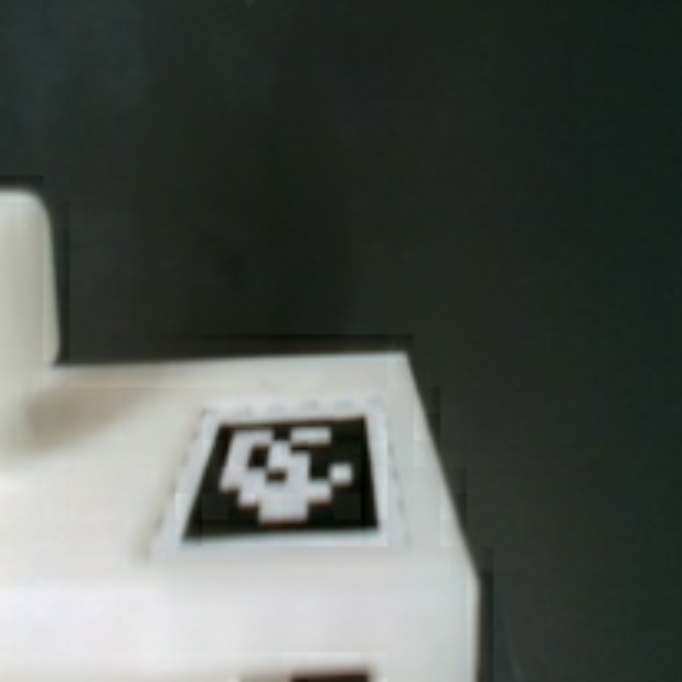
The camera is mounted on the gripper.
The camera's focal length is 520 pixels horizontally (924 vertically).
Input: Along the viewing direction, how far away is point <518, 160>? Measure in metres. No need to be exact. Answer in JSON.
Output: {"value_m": 0.14}
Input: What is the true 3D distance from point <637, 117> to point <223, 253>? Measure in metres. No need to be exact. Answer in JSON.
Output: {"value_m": 0.11}
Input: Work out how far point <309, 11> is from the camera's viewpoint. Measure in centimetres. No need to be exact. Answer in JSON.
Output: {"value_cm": 13}
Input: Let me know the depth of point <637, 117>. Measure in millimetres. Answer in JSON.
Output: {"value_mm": 137}
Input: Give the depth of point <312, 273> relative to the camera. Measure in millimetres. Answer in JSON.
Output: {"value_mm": 145}
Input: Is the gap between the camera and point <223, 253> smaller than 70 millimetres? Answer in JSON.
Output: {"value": false}
